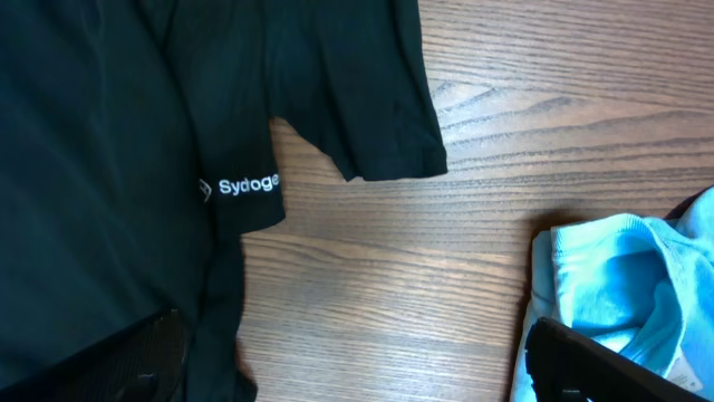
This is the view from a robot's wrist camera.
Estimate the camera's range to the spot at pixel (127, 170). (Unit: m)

The depth is 0.224 meters.

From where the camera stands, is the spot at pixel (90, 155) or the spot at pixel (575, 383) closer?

the spot at pixel (575, 383)

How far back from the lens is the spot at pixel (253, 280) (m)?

About 0.278 meters from the camera.

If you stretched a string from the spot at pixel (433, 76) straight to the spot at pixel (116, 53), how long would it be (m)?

The distance is about 0.200 meters.

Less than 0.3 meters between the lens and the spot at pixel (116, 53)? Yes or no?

yes

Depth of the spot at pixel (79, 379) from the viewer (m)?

It's about 0.061 meters away.

